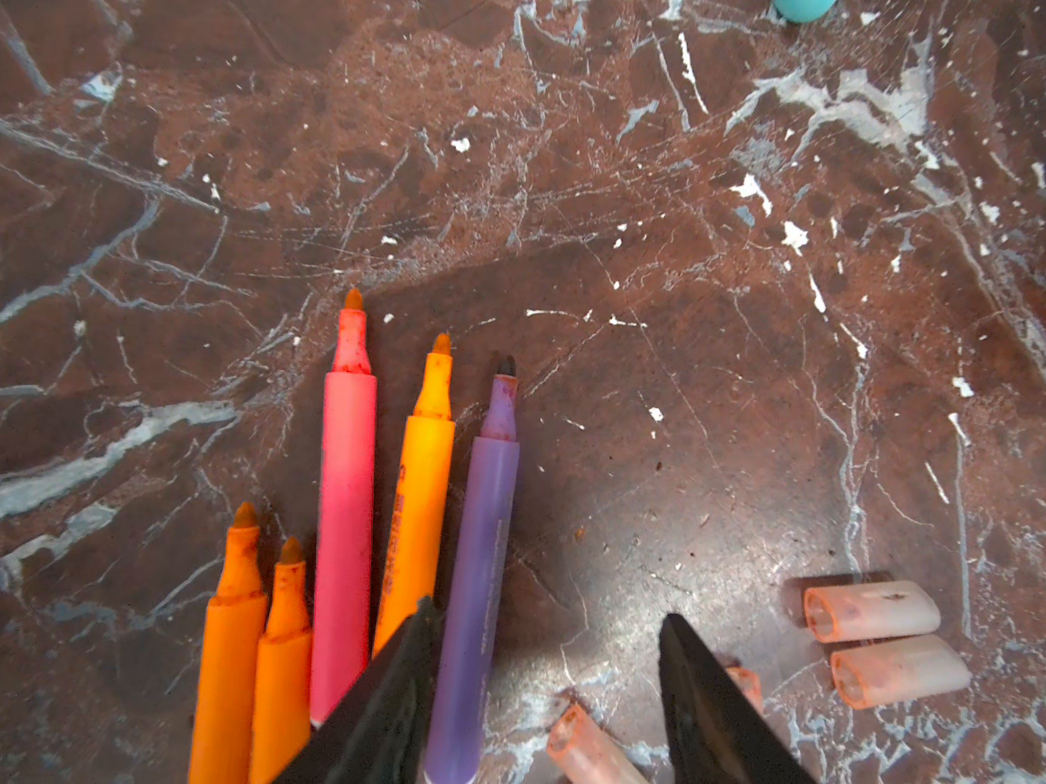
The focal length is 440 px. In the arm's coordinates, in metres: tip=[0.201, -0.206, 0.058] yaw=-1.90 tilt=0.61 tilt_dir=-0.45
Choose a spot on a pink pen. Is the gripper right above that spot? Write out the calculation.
Pink pen: pixel (344, 551)
Where the gripper would land: (527, 578)
Error right in the image ≈ -0.055 m
Error up in the image ≈ 0.012 m
Image right, in the arm's axes = (cos(yaw), sin(yaw)) = (cos(-1.90), sin(-1.90)) = (-0.323, -0.946)
Image up, in the arm's axes = (-sin(yaw), cos(yaw)) = (0.946, -0.323)
Move = error right * image right + error up * image up = -0.055 * (-0.323, -0.946) + 0.012 * (0.946, -0.323) = (0.029, 0.048) m
New position = tip + move = (0.201, -0.206) + (0.029, 0.048) = (0.230, -0.158) m
Length of the move = sqrt(0.029^2 + 0.048^2) = 0.056 m
Lined up (within 0.02 m)? 0.056 >= 0.02, so no
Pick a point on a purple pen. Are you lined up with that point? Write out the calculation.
Purple pen: pixel (457, 733)
Where the gripper would land: (527, 578)
Error right in the image ≈ -0.021 m
Error up in the image ≈ -0.038 m
Image right, in the arm's axes = (cos(yaw), sin(yaw)) = (cos(-1.90), sin(-1.90)) = (-0.323, -0.946)
Image up, in the arm's axes = (-sin(yaw), cos(yaw)) = (0.946, -0.323)
Move = error right * image right + error up * image up = -0.021 * (-0.323, -0.946) + (-0.038) * (0.946, -0.323) = (-0.029, 0.032) m
New position = tip + move = (0.201, -0.206) + (-0.029, 0.032) = (0.172, -0.174) m
Length of the move = sqrt((-0.029)^2 + 0.032^2) = 0.043 m
Lined up (within 0.02 m)? 0.043 >= 0.02, so no
